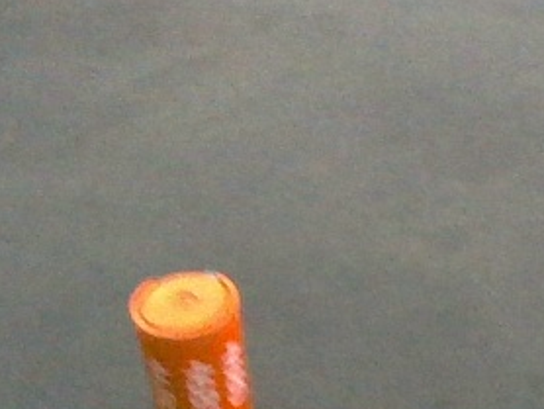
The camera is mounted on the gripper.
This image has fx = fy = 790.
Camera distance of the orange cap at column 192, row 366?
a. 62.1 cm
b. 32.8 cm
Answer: b
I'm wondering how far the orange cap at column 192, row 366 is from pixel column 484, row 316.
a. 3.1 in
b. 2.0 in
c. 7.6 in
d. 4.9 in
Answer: c
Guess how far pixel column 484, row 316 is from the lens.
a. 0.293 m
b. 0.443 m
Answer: b
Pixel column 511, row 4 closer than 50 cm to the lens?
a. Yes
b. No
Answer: b
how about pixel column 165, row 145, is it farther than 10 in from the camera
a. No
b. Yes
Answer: b
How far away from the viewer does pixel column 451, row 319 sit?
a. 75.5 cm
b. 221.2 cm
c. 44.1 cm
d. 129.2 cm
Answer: c
